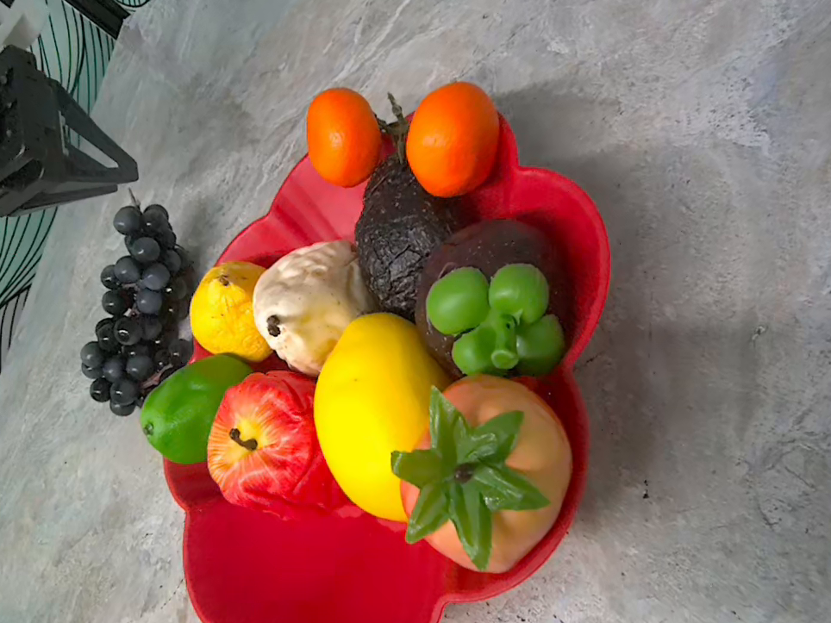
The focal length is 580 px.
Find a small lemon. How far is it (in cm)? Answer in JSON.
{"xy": [223, 299], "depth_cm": 31.9}
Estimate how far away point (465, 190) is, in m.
0.262
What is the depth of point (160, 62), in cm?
66.6
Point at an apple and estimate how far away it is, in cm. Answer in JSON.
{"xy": [270, 468], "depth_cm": 26.3}
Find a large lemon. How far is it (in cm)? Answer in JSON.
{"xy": [378, 378], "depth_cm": 24.0}
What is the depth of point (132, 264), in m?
0.426
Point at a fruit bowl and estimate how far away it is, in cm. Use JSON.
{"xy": [309, 579], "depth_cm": 27.6}
